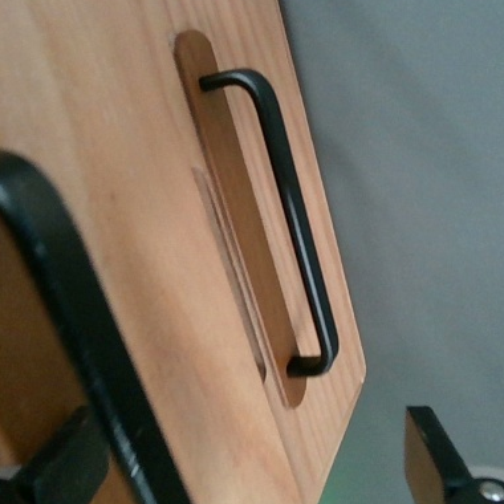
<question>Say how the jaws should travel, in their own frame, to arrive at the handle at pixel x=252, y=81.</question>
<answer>0.3 centimeters left / 11.3 centimeters up / 8.3 centimeters forward</answer>
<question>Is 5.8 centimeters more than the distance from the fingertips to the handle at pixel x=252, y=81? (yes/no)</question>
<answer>No</answer>
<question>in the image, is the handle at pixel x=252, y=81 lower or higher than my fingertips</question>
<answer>Higher</answer>
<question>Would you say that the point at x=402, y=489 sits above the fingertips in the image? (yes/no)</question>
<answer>No</answer>
